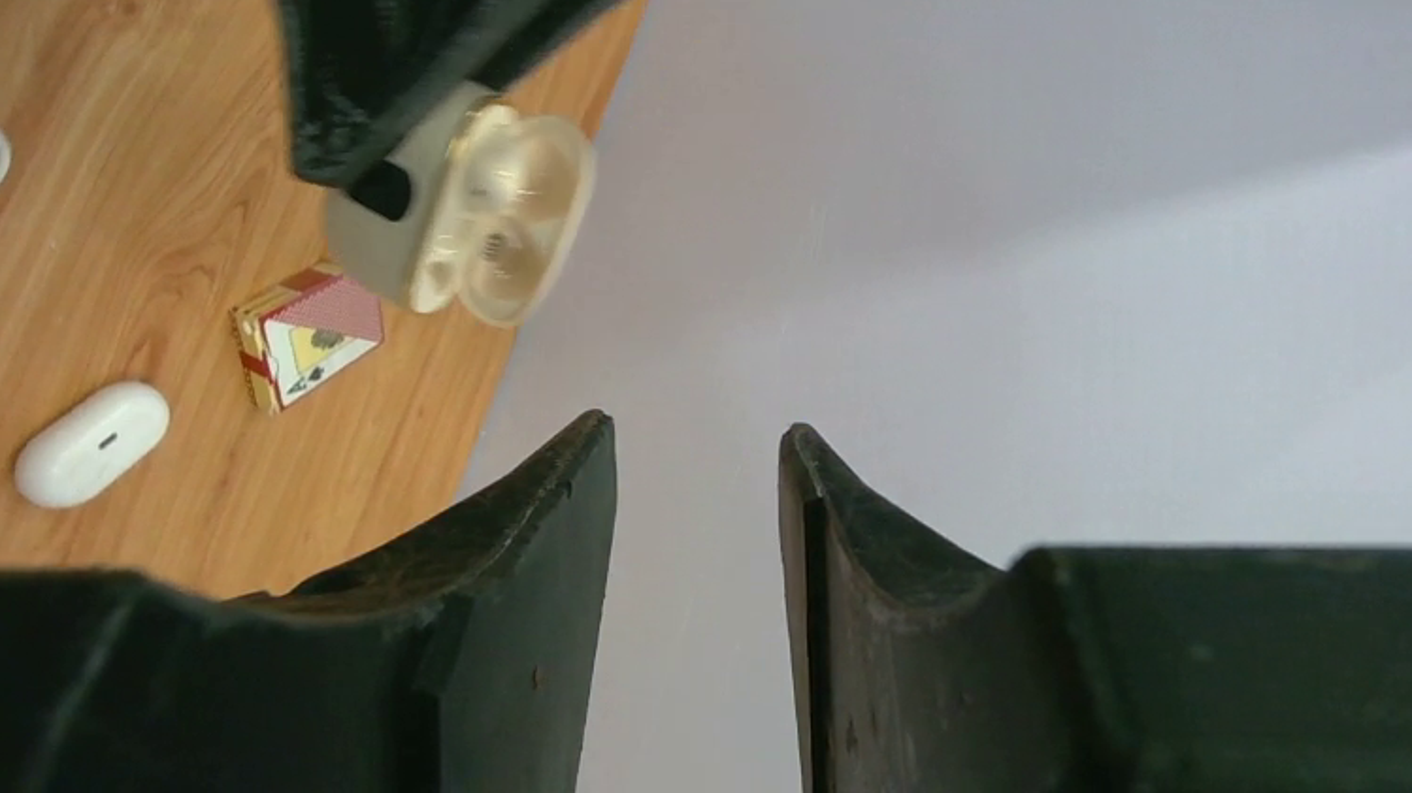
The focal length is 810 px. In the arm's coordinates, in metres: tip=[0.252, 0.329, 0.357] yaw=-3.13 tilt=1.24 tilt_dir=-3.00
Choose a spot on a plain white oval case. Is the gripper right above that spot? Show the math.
Plain white oval case: at (83, 453)
Spot straight below the gripper: left of the image
Error right in the image ≈ 0.027 m
Error up in the image ≈ -0.170 m
Image right, in the arm's axes = (cos(yaw), sin(yaw)) = (cos(-3.13), sin(-3.13)) = (-1.000, -0.012)
Image up, in the arm's axes = (-sin(yaw), cos(yaw)) = (0.012, -1.000)
Move = error right × image right + error up × image up = 0.027 × (-1.000, -0.012) + (-0.170) × (0.012, -1.000) = (-0.029, 0.170) m
New position = tip + move = (0.252, 0.329) + (-0.029, 0.170) = (0.223, 0.499) m
Distance to move = √((-0.029)² + 0.170²) = 0.172 m
Lined up (within 0.02 m)? 0.172 ≥ 0.02, so no
